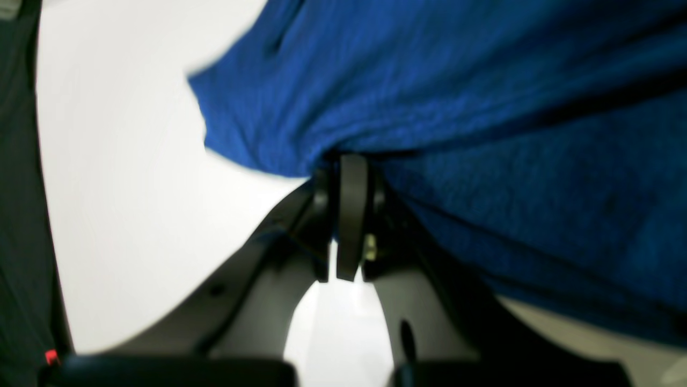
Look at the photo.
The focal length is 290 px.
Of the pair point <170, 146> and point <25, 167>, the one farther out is point <25, 167>.
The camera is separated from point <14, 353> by 27.6 centimetres.
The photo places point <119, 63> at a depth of 20.8 centimetres.
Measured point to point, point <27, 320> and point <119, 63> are 25.9 centimetres apart.
